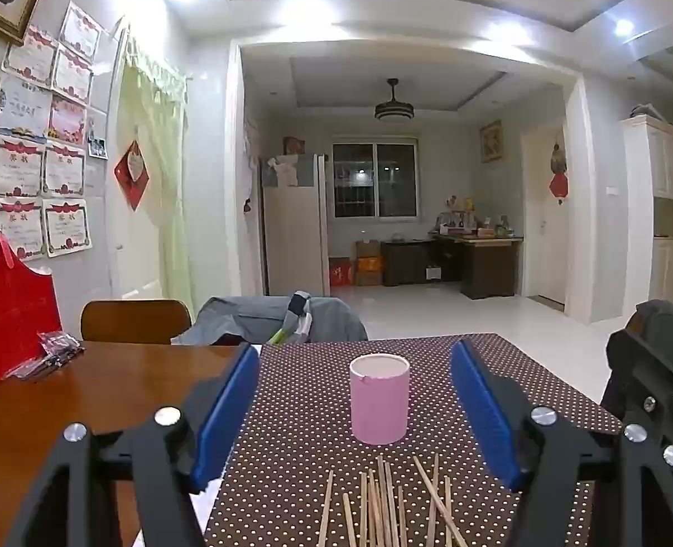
Work out how far the chopsticks near (389, 539) is from the camera's viewpoint. Tell me briefly. Answer: 0.26 metres.
i need the depth for the dotted cloth near (294, 421)
Answer in a sentence. Answer: That's 0.49 metres.
What's the distance to the cup near (379, 398) from the camera position? Tell me briefly. Answer: 0.41 metres, roughly.
So how far away from us is the surface at (416, 218) in this picture? Answer in a sentence. Answer: The surface at (416, 218) sits about 4.92 metres away.
i need the depth for the surface at (589, 81)
Tell me briefly. Answer: Looks like 2.19 metres.
Is the surface at (366, 226) nearer the camera than the surface at (611, 388), or is it the reverse? Tell me briefly. Answer: The surface at (611, 388).
